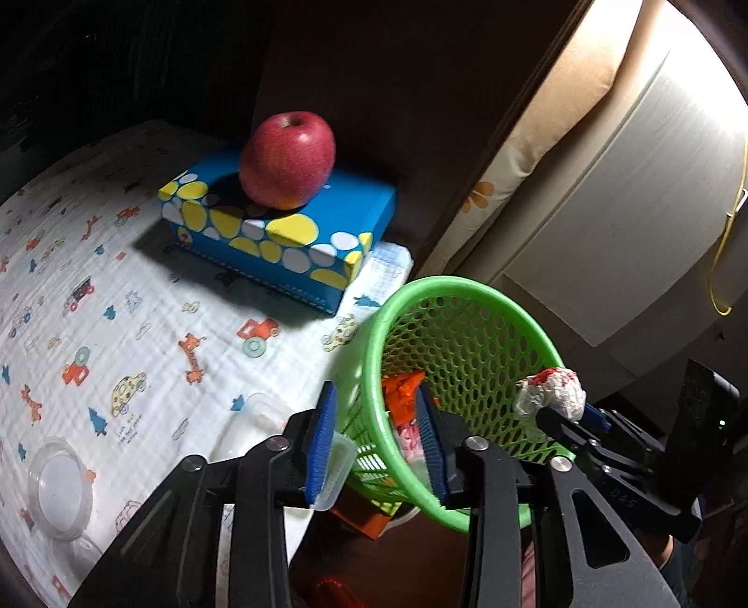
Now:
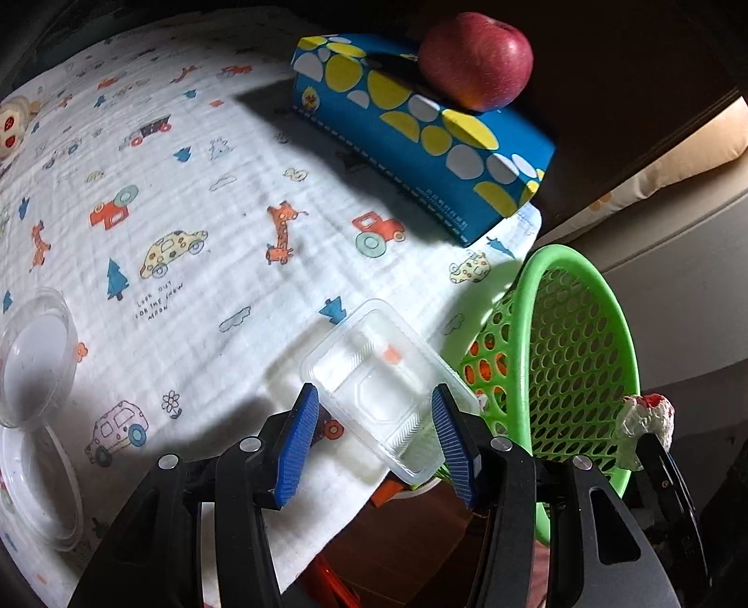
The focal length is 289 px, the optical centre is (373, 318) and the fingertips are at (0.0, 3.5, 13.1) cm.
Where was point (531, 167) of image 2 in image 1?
[352, 237]
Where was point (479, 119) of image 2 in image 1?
[302, 212]
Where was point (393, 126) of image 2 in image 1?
[239, 248]
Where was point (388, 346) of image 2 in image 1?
[282, 419]
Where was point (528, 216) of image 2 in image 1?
[394, 258]
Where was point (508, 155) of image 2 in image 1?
[326, 239]
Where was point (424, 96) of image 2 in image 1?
[251, 218]
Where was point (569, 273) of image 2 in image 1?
[441, 296]
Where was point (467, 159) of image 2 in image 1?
[296, 257]
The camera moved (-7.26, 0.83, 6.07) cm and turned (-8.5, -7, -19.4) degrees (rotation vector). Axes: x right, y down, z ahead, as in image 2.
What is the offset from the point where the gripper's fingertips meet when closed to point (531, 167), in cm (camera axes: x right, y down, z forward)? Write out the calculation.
In image 1: (352, 237)
Lens distortion: too large to triangulate
Depth ≈ 16.2 cm
Right of the camera ≈ 11.3 cm
Down from the camera ≈ -10.7 cm
From the fingertips = (right, down, depth) - fingertips = (11.3, -10.7, 16.2) - (0.0, 3.5, 13.1) = (11.3, -14.2, 3.1) cm
Between the fingers? no
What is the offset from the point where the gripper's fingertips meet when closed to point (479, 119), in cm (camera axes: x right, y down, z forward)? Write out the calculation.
In image 1: (302, 212)
Lens distortion: too large to triangulate
Depth ≈ 16.3 cm
Right of the camera ≈ 7.8 cm
Down from the camera ≈ -14.5 cm
From the fingertips = (right, down, depth) - fingertips = (7.8, -14.5, 16.3) - (0.0, 3.5, 13.1) = (7.8, -18.0, 3.2) cm
Between the fingers? no
